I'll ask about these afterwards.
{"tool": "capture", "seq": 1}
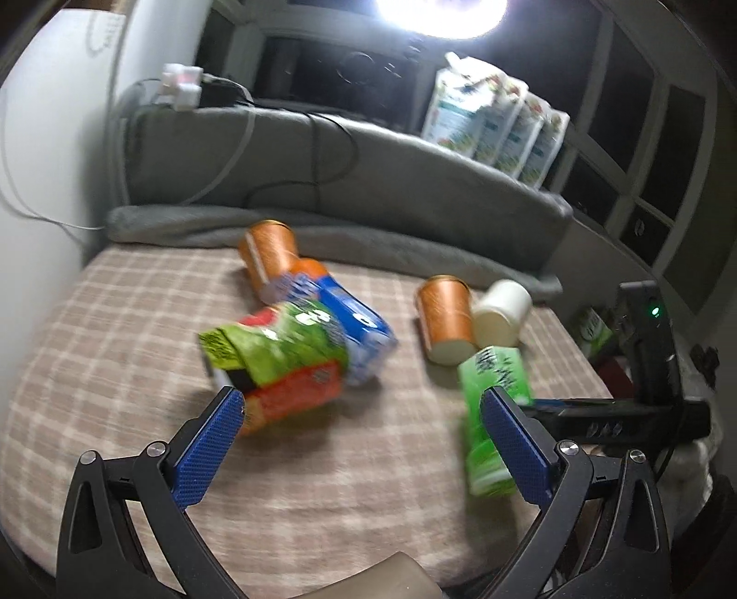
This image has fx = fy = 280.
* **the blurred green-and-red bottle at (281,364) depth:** 16.6cm
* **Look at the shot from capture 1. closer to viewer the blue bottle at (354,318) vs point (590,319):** the blue bottle at (354,318)
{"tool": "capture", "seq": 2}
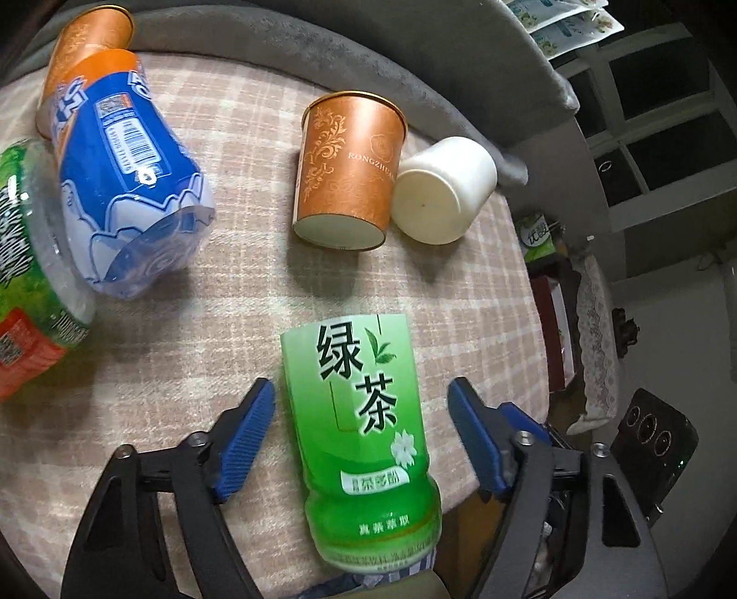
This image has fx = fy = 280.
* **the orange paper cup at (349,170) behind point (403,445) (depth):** 3.2cm
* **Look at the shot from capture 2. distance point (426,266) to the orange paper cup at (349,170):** 12.0cm
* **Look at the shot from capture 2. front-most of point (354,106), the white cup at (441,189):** point (354,106)
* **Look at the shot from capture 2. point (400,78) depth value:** 21.4cm
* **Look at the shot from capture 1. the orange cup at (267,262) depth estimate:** 28.0cm
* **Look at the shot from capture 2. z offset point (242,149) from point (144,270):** 7.1cm
